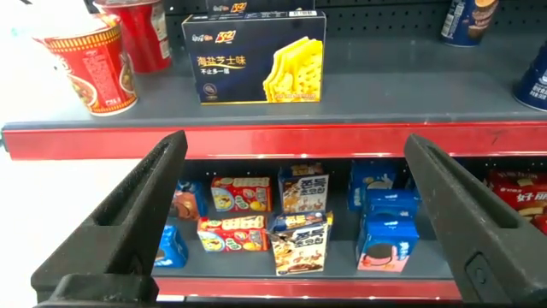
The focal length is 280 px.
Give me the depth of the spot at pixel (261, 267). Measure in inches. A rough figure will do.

Looks like 25 inches.

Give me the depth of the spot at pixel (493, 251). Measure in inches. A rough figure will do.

Looks like 3 inches.

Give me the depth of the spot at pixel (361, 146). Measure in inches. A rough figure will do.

Looks like 13 inches.

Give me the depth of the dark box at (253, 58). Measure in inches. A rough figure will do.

Looks like 14 inches.

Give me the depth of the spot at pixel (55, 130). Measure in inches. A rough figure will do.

Looks like 16 inches.

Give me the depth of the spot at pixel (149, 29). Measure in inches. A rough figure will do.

Looks like 18 inches.

